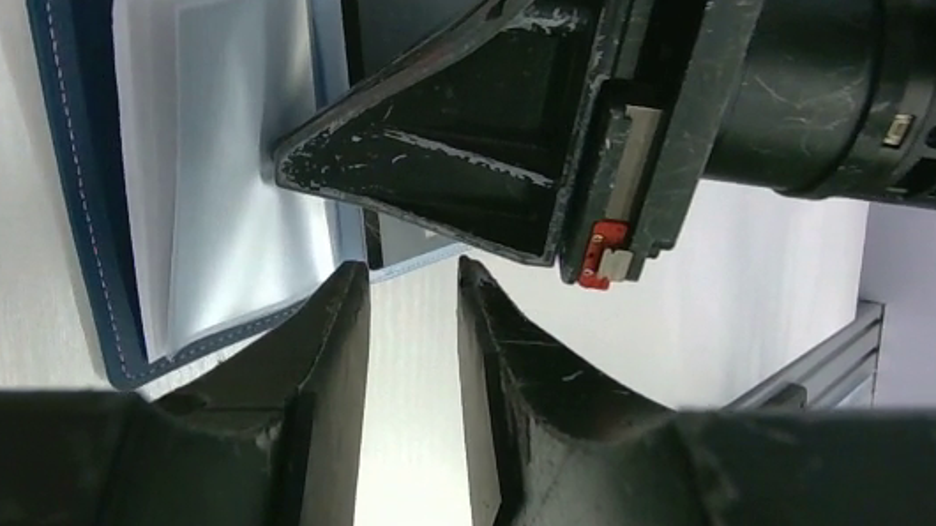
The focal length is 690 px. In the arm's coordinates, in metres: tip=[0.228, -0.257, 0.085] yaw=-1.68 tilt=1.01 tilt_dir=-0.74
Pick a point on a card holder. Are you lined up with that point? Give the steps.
Card holder: at (71, 170)
Going straight down, the gripper lands at: (247, 234)
Error right in the picture ≈ -0.048 m
Error up in the picture ≈ 0.022 m
Picture right, in the arm's axes = (cos(yaw), sin(yaw)) = (cos(-1.68), sin(-1.68)) = (-0.109, -0.994)
Picture up, in the arm's axes = (-sin(yaw), cos(yaw)) = (0.994, -0.109)
Move = error right × picture right + error up × picture up = -0.048 × (-0.109, -0.994) + 0.022 × (0.994, -0.109) = (0.027, 0.045) m
Goal = tip + move = (0.228, -0.257) + (0.027, 0.045) = (0.255, -0.212) m
Distance to move = √(0.027² + 0.045²) = 0.052 m
Lined up (within 0.02 m)? 0.052 ≥ 0.02, so no
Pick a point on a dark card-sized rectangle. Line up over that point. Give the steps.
Dark card-sized rectangle: at (398, 11)
Going straight down, the gripper lands at: (247, 234)
Error right in the picture ≈ 0.051 m
Error up in the picture ≈ 0.067 m
Picture right, in the arm's axes = (cos(yaw), sin(yaw)) = (cos(-1.68), sin(-1.68)) = (-0.109, -0.994)
Picture up, in the arm's axes = (-sin(yaw), cos(yaw)) = (0.994, -0.109)
Move = error right × picture right + error up × picture up = 0.051 × (-0.109, -0.994) + 0.067 × (0.994, -0.109) = (0.061, -0.058) m
Goal = tip + move = (0.228, -0.257) + (0.061, -0.058) = (0.289, -0.315) m
Distance to move = √(0.061² + (-0.058)²) = 0.084 m
Lined up to begin with (within 0.02 m)? 0.084 ≥ 0.02, so no
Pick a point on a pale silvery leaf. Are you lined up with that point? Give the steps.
Pale silvery leaf: at (221, 170)
Going straight down, the gripper lands at: (247, 234)
Error right in the picture ≈ -0.007 m
Error up in the picture ≈ 0.019 m
Picture right, in the arm's axes = (cos(yaw), sin(yaw)) = (cos(-1.68), sin(-1.68)) = (-0.109, -0.994)
Picture up, in the arm's axes = (-sin(yaw), cos(yaw)) = (0.994, -0.109)
Move = error right × picture right + error up × picture up = -0.007 × (-0.109, -0.994) + 0.019 × (0.994, -0.109) = (0.020, 0.005) m
Goal = tip + move = (0.228, -0.257) + (0.020, 0.005) = (0.248, -0.252) m
Distance to move = √(0.020² + 0.005²) = 0.021 m
Lined up (within 0.02 m)? 0.021 ≥ 0.02, so no
